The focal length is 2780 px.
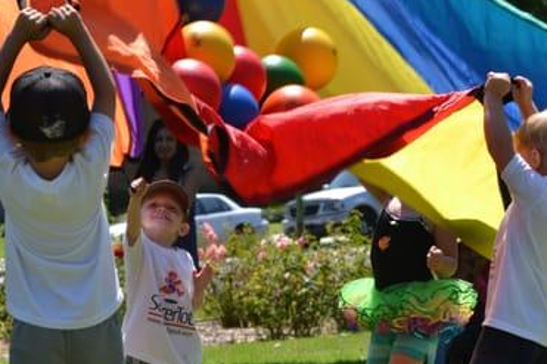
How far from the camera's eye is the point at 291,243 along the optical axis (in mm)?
28443

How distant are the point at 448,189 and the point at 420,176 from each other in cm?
20

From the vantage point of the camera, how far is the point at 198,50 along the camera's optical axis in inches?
560

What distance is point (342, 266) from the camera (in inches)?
1101

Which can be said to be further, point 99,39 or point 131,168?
point 131,168

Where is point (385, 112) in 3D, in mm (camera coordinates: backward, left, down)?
(-13342, -537, -332)

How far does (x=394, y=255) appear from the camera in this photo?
1231 cm

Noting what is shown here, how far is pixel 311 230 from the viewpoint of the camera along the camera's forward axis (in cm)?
6018

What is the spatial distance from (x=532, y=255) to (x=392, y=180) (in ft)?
8.15

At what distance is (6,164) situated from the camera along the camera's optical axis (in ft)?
30.8

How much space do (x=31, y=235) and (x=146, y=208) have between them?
99.2 inches

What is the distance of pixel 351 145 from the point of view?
1314 centimetres

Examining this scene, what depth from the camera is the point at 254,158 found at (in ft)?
43.2

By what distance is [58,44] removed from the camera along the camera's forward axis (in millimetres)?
13302

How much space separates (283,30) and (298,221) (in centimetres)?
2366

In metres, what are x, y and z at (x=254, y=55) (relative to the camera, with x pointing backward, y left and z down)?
(-14.85, 0.10, -0.68)

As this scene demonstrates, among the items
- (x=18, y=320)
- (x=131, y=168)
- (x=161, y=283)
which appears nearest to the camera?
(x=18, y=320)

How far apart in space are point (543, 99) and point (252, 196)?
2477 mm

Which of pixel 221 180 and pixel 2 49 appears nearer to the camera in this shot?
pixel 2 49

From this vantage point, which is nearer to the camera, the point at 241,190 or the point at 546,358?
the point at 546,358

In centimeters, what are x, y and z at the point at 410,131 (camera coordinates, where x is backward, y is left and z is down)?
(-1339, -66, -24)

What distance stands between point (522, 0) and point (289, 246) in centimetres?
1395

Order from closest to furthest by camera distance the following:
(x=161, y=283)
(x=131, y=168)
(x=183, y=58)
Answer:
(x=161, y=283) < (x=183, y=58) < (x=131, y=168)
